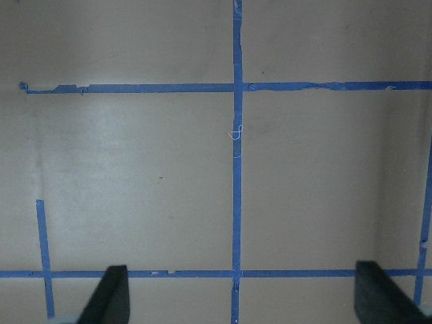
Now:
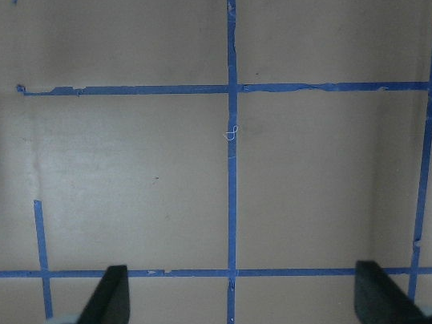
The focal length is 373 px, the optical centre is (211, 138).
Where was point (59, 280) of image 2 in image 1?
[61, 280]
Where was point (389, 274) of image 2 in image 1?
[394, 276]
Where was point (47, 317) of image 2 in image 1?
[49, 317]
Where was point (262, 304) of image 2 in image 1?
[266, 305]
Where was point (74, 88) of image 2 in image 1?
[78, 86]
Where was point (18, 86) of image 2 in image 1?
[21, 84]
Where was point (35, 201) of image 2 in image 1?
[38, 201]
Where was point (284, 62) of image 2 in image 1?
[291, 60]
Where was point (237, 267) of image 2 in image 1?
[242, 268]
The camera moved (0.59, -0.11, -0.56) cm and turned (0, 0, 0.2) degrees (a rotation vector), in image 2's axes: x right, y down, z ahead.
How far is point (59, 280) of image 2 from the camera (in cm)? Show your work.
Match in image 1: (61, 280)
Lens distortion: small
With the camera's turn undone = (61, 280) rotated by (0, 0, -0.2) degrees = (61, 281)
Shift in x = 61 - 59 = 2 px, too small to triangulate
Depth ~ 50.2 cm
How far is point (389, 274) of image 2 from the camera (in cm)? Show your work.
Match in image 1: (394, 276)
Lens distortion: small
With the camera's turn undone = (394, 276) rotated by (0, 0, -0.2) degrees = (394, 275)
Shift in x = 394 - 389 = 5 px, too small to triangulate
Depth ~ 50.4 cm
